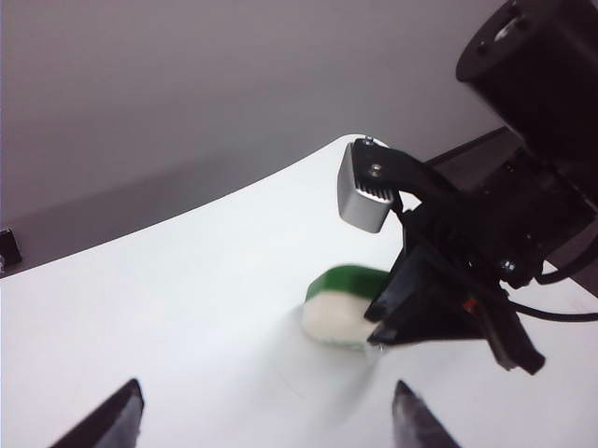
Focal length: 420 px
> distance point [458, 161] and point [180, 143]
A. 50 in
B. 35 in
A. 50 in
> Give me the depth of point [189, 31].
A. 9 in
B. 16 in
C. 5 in
D. 29 in
D. 29 in
> Determine the additional camera distance of point [458, 161] over point [395, 78].
A. 36 in
B. 23 in
C. 56 in
D. 87 in
B. 23 in
> How far back from the lens is point [180, 143]?
A. 51 in
B. 23 in
C. 34 in
D. 77 in
C. 34 in
